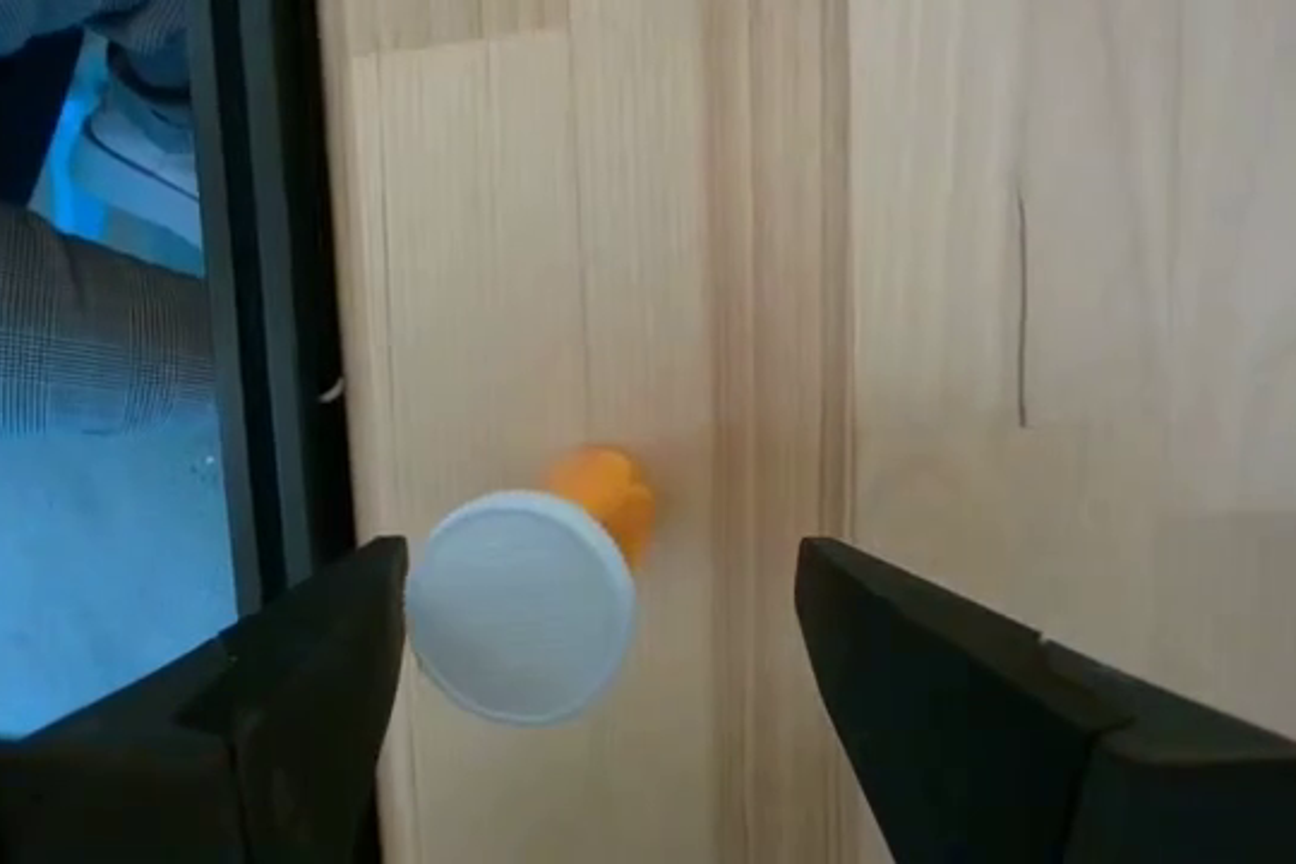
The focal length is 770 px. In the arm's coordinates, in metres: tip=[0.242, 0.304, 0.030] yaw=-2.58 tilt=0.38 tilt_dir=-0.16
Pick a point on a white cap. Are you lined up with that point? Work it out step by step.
White cap: pixel (526, 603)
Spot straight below the gripper: (614, 562)
Error right in the image ~ -0.007 m
Error up in the image ~ 0.001 m
Image right, in the arm's axes = (cos(yaw), sin(yaw)) = (cos(-2.58), sin(-2.58)) = (-0.846, -0.533)
Image up, in the arm's axes = (-sin(yaw), cos(yaw)) = (0.533, -0.846)
Move = error right * image right + error up * image up = -0.007 * (-0.846, -0.533) + 0.001 * (0.533, -0.846) = (0.006, 0.003) m
New position = tip + move = (0.242, 0.304) + (0.006, 0.003) = (0.248, 0.307) m
Distance to move = sqrt(0.006**2 + 0.003**2) = 0.007 m
Lined up (within 0.02 m)? 0.007 < 0.02, so yes
